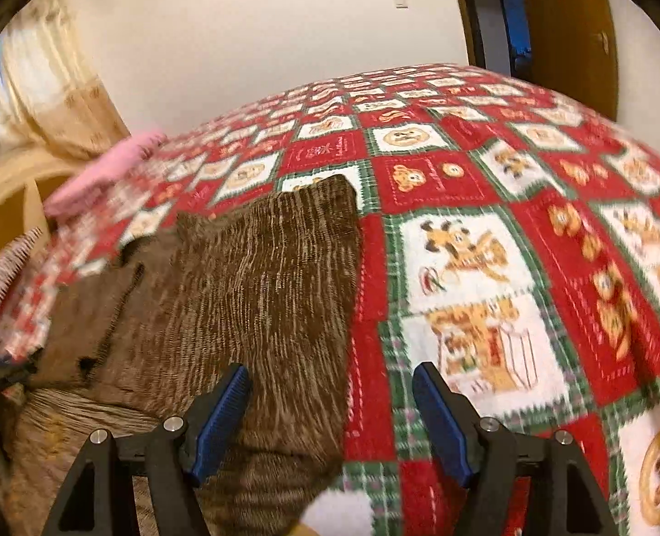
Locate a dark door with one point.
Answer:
[569,38]

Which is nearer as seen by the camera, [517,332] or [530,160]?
[517,332]

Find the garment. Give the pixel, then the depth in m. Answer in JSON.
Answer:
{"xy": [253, 293], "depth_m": 0.149}

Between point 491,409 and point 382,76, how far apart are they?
954 millimetres

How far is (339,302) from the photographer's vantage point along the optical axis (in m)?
0.132

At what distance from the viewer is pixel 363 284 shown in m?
0.148

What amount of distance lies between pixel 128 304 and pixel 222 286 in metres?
0.108

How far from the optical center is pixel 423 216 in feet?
0.591

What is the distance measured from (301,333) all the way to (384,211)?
0.111m

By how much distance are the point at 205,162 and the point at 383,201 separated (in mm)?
404

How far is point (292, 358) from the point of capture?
116mm

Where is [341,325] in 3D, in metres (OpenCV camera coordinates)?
(0.005, 0.025, 0.123)

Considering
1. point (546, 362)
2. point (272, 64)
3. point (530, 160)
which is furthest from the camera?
point (272, 64)

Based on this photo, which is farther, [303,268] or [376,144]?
[376,144]

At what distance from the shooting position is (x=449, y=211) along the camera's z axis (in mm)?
179

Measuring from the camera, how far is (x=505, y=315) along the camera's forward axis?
11.3 centimetres

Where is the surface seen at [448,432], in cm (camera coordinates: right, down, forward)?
(3.5, 4.7, 6.7)

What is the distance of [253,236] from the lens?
0.187 m

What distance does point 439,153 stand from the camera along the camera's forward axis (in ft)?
0.792
